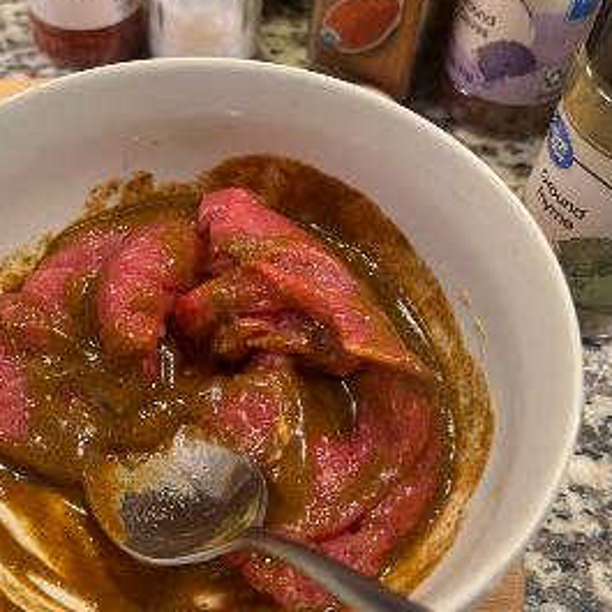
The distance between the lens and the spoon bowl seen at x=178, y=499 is 36.4 cm.
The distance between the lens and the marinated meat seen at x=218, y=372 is 39.3 cm.
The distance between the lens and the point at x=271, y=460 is 36.7 cm.
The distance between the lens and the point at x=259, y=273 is 38.9 cm.
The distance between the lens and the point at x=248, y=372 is 38.2 cm.
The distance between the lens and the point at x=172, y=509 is 36.3 cm.
